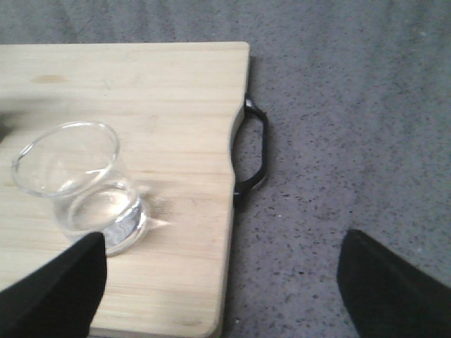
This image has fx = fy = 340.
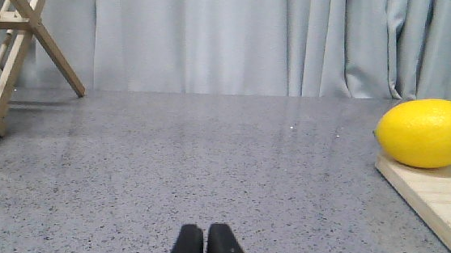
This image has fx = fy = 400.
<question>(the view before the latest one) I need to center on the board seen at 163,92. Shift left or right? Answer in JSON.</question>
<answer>{"result": "left"}</answer>
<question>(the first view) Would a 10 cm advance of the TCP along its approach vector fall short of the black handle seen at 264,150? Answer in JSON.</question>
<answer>{"result": true}</answer>
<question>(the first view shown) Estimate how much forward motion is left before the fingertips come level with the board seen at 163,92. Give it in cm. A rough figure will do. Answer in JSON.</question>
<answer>{"result_cm": 20}</answer>
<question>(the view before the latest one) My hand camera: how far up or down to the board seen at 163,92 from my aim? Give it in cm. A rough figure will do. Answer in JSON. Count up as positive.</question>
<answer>{"up_cm": 2}</answer>
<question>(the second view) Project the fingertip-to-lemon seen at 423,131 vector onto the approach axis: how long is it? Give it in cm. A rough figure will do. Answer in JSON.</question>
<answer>{"result_cm": 24}</answer>
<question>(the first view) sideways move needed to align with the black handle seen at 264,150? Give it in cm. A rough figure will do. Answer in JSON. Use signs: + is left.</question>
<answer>{"left_cm": -3}</answer>
